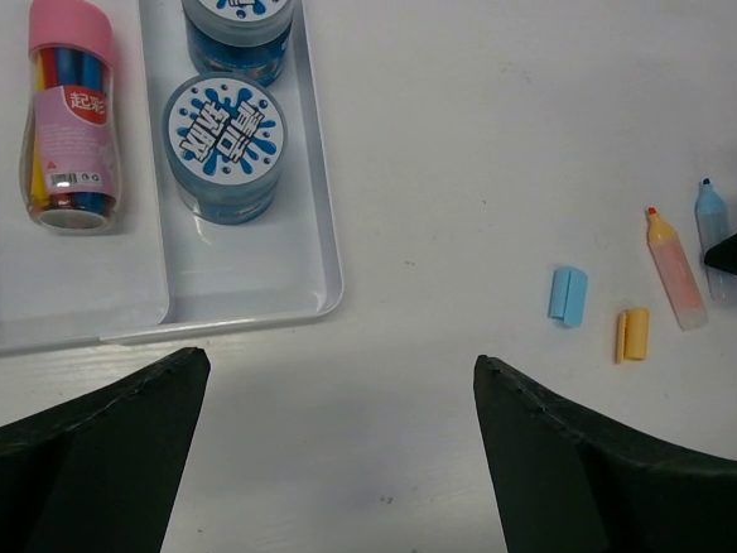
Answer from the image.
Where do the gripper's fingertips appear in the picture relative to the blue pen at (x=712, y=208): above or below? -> In the picture, the gripper's fingertips are below the blue pen at (x=712, y=208).
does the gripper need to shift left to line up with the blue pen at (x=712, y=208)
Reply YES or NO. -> NO
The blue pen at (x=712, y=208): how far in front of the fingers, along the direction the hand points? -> Still 9.7 inches.
